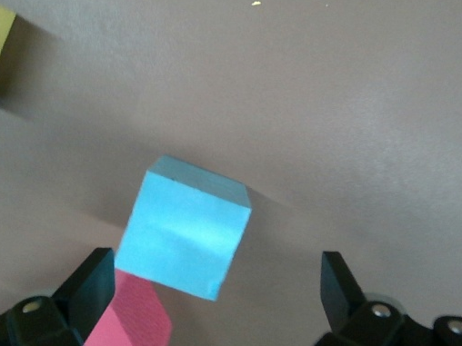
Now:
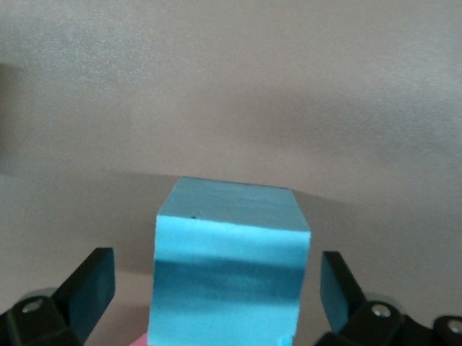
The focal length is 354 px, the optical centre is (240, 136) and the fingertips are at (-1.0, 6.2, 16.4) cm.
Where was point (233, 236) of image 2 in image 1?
[196, 198]
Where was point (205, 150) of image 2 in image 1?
[188, 138]
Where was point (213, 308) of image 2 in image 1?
[169, 247]
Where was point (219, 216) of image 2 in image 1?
[190, 184]
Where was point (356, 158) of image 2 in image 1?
[298, 173]
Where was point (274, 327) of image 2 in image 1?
[208, 272]
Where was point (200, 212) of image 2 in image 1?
[177, 177]
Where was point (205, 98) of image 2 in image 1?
[198, 100]
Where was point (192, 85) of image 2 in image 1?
[190, 88]
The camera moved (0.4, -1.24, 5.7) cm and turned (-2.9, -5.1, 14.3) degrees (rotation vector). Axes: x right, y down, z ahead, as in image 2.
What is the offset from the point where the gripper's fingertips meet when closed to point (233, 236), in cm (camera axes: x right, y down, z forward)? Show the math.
In image 1: (196, 198)
Lens distortion: small
Without the rotation = (196, 198) rotated by (2.9, 5.1, -14.3) degrees = (242, 184)
Shift in y = 184 - 236 = -52 px
Pixels from centre = 184 - 136 = 48 px
Depth = (focal length * move down - pixels from centre * move ahead) / shift = (354 * (-1.24) - 48 * 5.7) / (-52) = (-438.96 - 273.6) / (-52) = -712.56 / (-52) = 13.7 cm
Right of the camera = (x - centre x) * depth / focal length = (233 - 240) * 13.7 / 354 = -0.3 cm
Down from the camera = (y - centre y) * depth / focal length = (236 - 136) * 13.7 / 354 = 3.9 cm
Offset = (right, down, depth) - fingertips = (-0.3, 3.9, 13.7) - (-1.0, 6.2, 16.4) = (0.7, -2.3, -2.7) cm
Is that point where the fingertips would close? no
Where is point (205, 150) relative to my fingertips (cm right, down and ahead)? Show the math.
In image 1: (188, 138)
Lens distortion: small
Without the rotation = (188, 138) rotated by (2.9, 5.1, -14.3) degrees = (219, 129)
Shift in y = 129 - 150 = -21 px
Pixels from centre = 129 - 136 = -7 px
Depth = (focal length * move down - pixels from centre * move ahead) / shift = (354 * (-1.24) - (-7) * 5.7) / (-21) = (-438.96 - (-39.9)) / (-21) = -399.06 / (-21) = 19.0 cm
Right of the camera = (x - centre x) * depth / focal length = (205 - 240) * 19.0 / 354 = -1.9 cm
Down from the camera = (y - centre y) * depth / focal length = (150 - 136) * 19.0 / 354 = 0.8 cm
Offset = (right, down, depth) - fingertips = (-1.9, 0.8, 19.0) - (-1.0, 6.2, 16.4) = (-0.9, -5.4, 2.6) cm
Is that point where the fingertips would close? no
